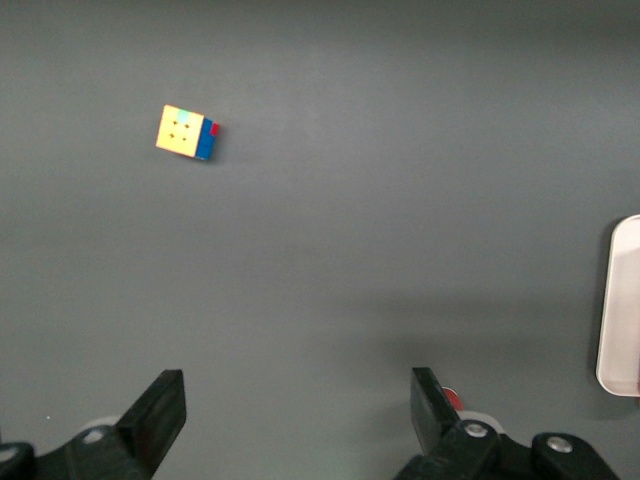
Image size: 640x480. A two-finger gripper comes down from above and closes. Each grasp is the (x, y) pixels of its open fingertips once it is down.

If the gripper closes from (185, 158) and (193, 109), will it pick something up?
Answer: Yes

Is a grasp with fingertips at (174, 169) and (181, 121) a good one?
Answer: No

